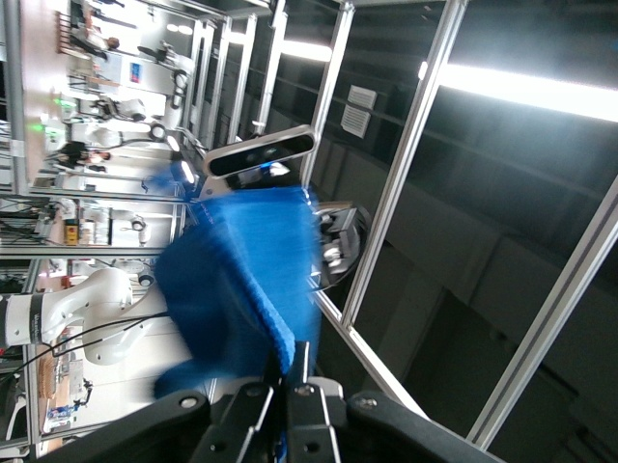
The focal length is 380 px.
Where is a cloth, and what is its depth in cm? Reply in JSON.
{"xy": [233, 279], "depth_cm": 14.2}
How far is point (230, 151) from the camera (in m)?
0.336
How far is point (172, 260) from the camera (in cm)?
15.9
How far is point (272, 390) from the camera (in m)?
0.119
